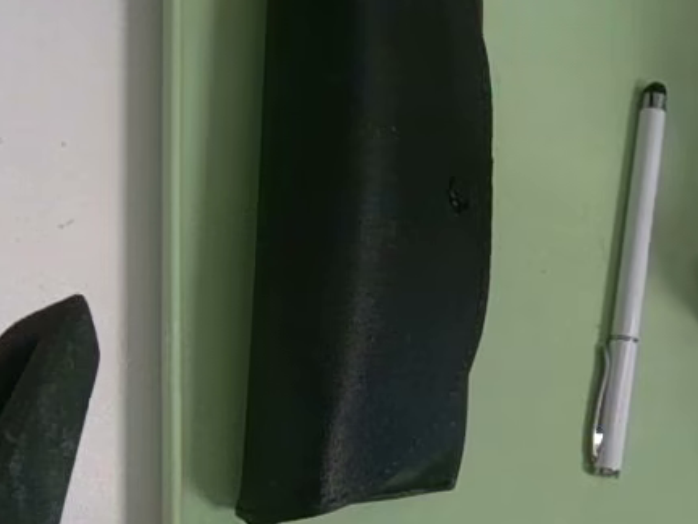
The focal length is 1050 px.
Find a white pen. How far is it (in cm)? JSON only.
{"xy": [618, 353], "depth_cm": 35.1}
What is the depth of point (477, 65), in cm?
29.5
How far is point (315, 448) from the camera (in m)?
0.254
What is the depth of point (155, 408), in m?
0.271
